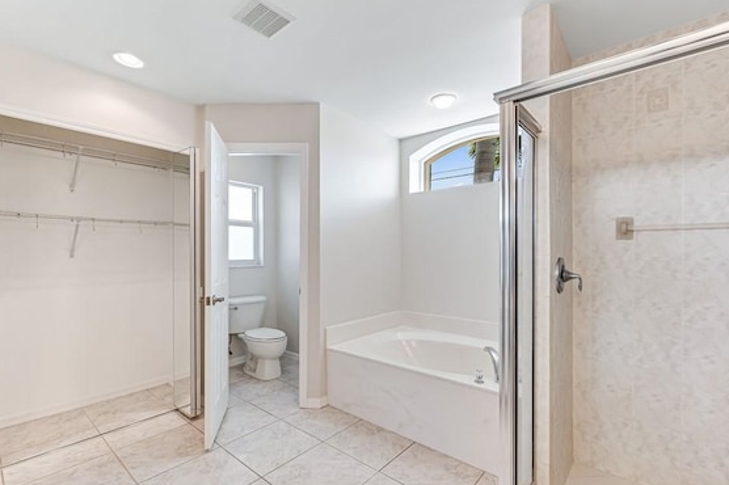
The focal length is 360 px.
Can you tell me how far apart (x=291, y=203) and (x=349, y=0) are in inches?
100

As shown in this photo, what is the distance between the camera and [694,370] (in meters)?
1.65

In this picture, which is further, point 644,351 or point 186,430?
point 186,430

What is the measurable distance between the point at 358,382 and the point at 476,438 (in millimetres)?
866

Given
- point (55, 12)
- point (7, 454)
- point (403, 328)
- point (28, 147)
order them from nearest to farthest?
point (55, 12) < point (7, 454) < point (28, 147) < point (403, 328)

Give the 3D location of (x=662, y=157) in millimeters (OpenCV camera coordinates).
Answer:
(1451, -409, 1764)

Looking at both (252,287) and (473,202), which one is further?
(252,287)

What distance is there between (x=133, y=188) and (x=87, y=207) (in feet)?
1.09

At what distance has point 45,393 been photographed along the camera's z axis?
7.84 feet

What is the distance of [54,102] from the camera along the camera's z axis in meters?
2.05

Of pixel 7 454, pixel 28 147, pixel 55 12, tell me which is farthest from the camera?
pixel 28 147

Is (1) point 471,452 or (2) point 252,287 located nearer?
(1) point 471,452

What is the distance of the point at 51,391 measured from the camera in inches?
95.1

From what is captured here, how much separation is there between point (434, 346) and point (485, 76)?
1.99 meters

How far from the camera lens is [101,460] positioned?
1927 millimetres

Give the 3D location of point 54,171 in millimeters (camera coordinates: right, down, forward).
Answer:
(-2133, -488, 2438)

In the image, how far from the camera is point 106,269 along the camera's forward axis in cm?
267

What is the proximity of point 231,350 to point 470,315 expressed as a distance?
7.66 feet

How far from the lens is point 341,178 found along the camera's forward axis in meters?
2.88

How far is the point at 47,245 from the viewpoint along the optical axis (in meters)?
2.42

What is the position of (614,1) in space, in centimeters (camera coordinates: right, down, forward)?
(108, -104, 159)

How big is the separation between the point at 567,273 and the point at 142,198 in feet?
9.74

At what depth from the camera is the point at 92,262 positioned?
261 centimetres
